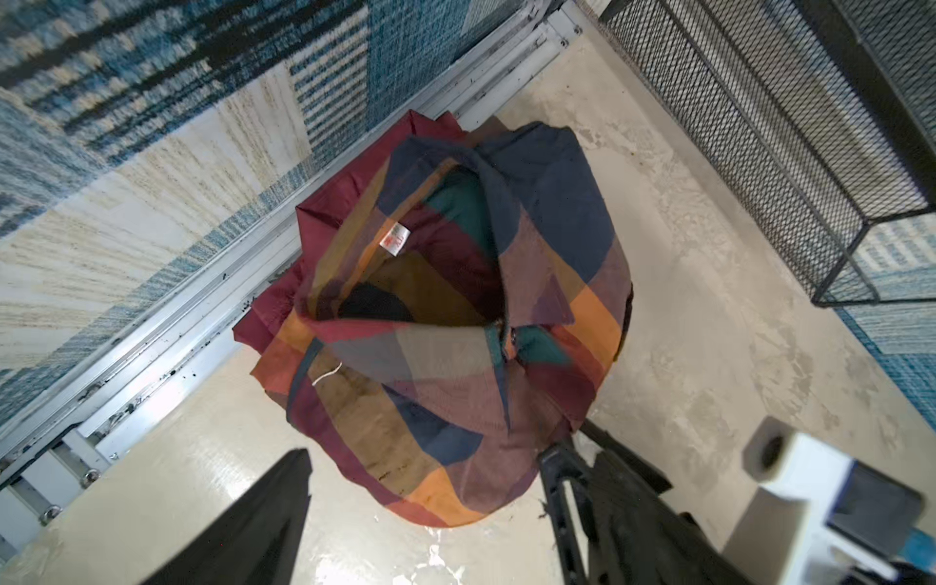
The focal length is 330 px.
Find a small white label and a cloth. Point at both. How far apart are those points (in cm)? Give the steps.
Small white label: at (395, 238), depth ≈ 23.4 cm
Cloth: at (437, 358), depth ≈ 20.1 cm
Difference in the image plane ≈ 7.9 cm
Depth difference = 23.4 - 20.1 = 3.3 cm
Straight-line distance = √(difference in the image plane² + depth difference²) = √(7.9² + 3.3²) = 8.6 cm
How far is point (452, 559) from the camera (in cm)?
27.5
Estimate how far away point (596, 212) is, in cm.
25.9
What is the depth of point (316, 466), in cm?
26.2
